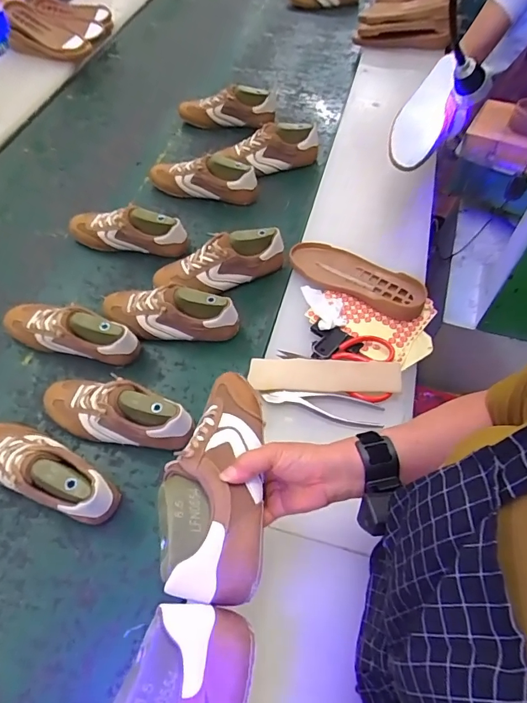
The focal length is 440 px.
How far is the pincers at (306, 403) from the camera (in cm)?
66.2
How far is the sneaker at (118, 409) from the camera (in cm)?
68.9
